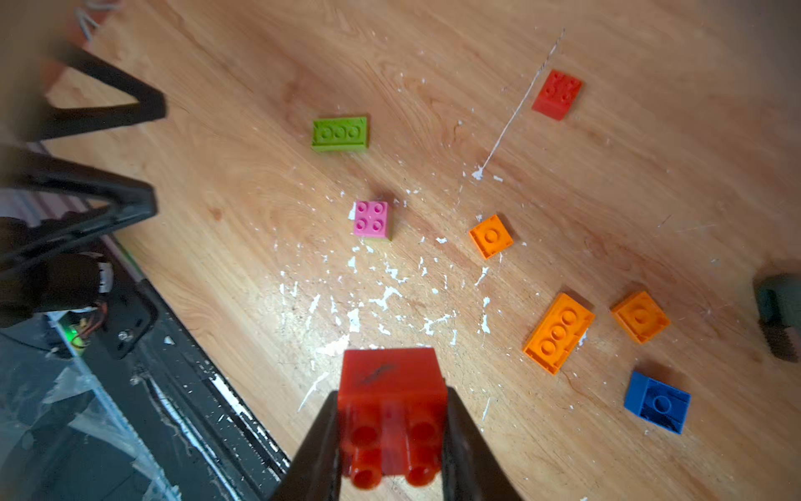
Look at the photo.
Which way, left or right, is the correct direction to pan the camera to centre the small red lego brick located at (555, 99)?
right
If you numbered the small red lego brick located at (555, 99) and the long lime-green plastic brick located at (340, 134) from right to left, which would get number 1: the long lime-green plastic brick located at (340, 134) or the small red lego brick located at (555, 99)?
the small red lego brick
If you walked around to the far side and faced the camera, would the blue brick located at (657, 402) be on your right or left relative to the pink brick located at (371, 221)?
left
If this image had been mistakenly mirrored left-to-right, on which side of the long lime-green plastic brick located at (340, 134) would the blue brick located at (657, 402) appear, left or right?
left
